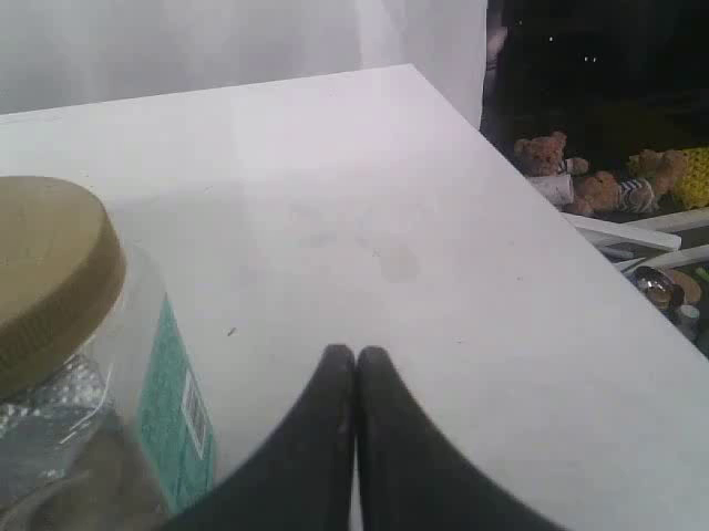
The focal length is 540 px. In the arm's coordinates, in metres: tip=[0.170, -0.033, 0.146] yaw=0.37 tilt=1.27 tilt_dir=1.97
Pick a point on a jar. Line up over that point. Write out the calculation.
Jar: pixel (67, 365)
Going straight down, the gripper lands: below the picture
Gap right in the picture ≈ -0.083 m
Gap up in the picture ≈ 0.028 m
Picture right, in the arm's axes = (cos(yaw), sin(yaw)) = (cos(0.37), sin(0.37)) = (0.932, 0.362)
Picture up, in the arm's axes = (-sin(yaw), cos(yaw)) = (-0.362, 0.932)
Move = gap right × picture right + gap up × picture up = -0.083 × (0.932, 0.362) + 0.028 × (-0.362, 0.932) = (-0.087, -0.004) m
Goal = tip + move = (0.170, -0.033) + (-0.087, -0.004) = (0.083, -0.037) m
Distance to move = √((-0.087)² + (-0.004)²) = 0.087 m
Lined up to begin with (within 0.02 m)? 0.087 ≥ 0.02, so no
